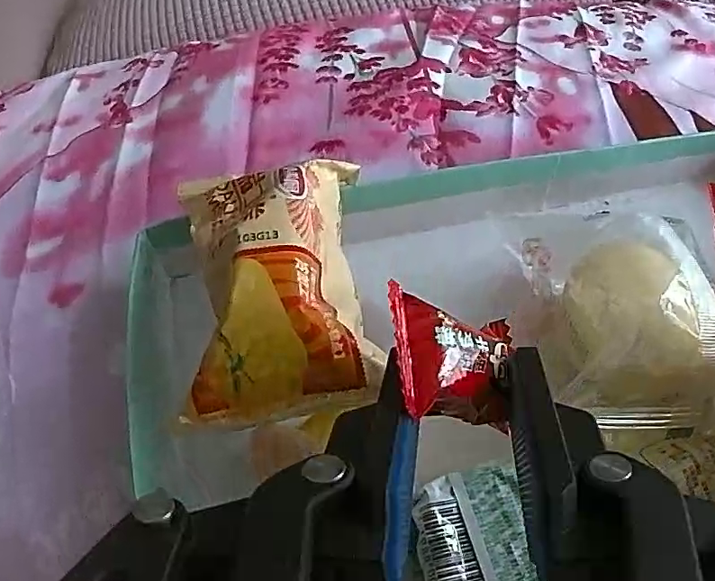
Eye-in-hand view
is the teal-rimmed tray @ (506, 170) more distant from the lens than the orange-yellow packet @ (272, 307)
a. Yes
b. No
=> a
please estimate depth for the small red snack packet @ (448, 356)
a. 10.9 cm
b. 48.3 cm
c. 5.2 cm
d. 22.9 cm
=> a
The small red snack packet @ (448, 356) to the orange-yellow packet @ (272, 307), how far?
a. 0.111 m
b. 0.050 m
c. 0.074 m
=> b
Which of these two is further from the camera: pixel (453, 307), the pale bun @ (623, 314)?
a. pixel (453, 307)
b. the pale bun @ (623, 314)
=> a
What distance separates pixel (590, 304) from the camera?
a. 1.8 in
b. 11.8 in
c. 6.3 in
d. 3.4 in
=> c
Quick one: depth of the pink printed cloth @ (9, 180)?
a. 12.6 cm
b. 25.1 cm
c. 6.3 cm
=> b
